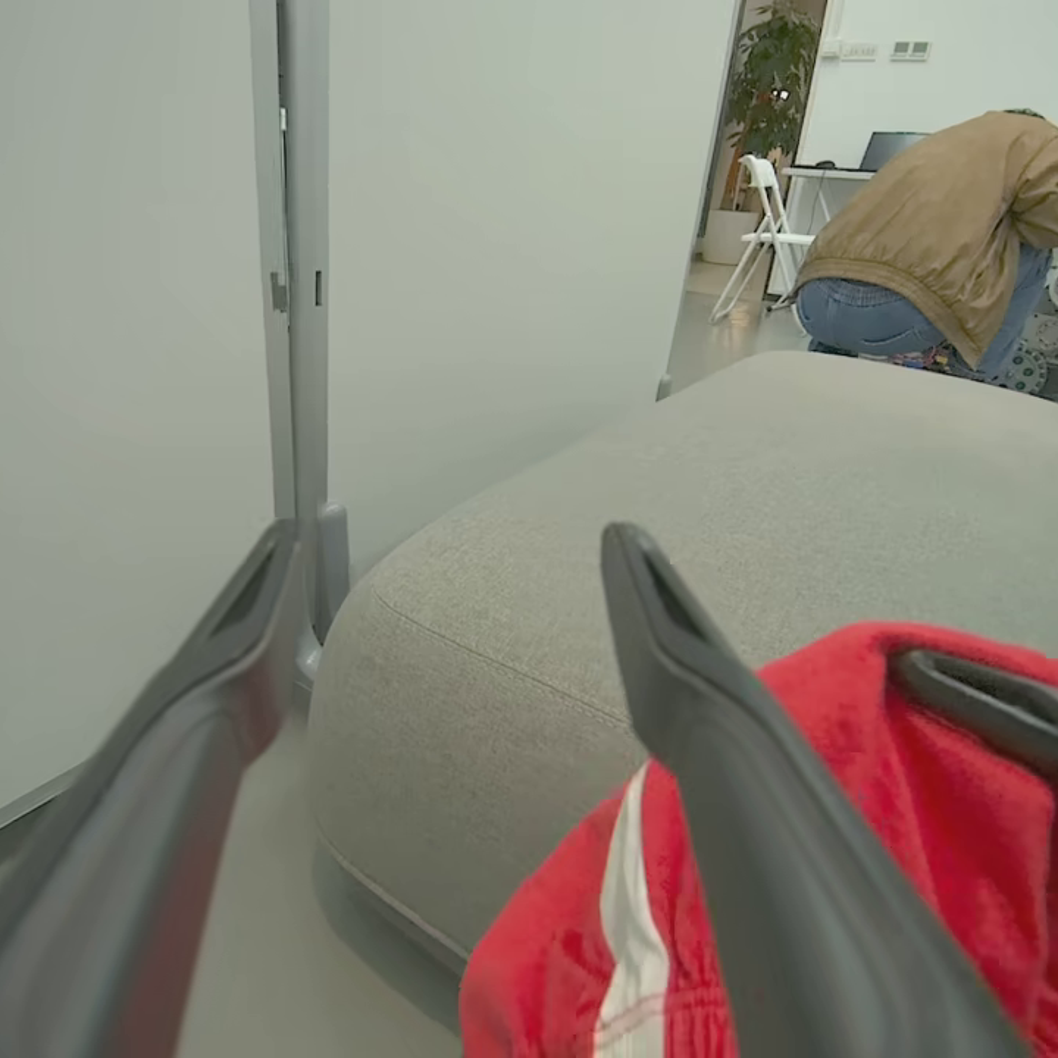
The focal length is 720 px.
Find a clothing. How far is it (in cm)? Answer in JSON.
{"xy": [973, 196], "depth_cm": 163.7}
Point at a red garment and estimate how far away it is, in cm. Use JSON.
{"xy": [1052, 894], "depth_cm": 13.4}
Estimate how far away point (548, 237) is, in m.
0.993
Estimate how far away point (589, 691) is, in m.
0.409
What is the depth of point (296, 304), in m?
0.702
